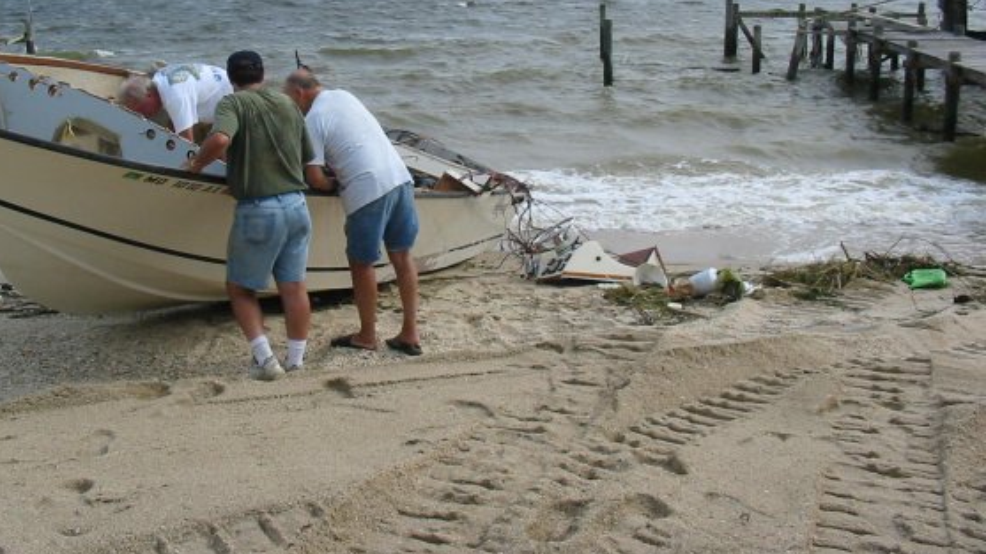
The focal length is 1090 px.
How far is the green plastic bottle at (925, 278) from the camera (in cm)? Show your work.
Opposite edges: (902, 279), (948, 278)
Physical size ≈ 32.4 cm
Size in the image = √((948 - 902)² + (279 - 278)²) = 46 px
Distance = focal length × physical size / size in the image = 1090 × 32.4 / 46 = 767.7 cm
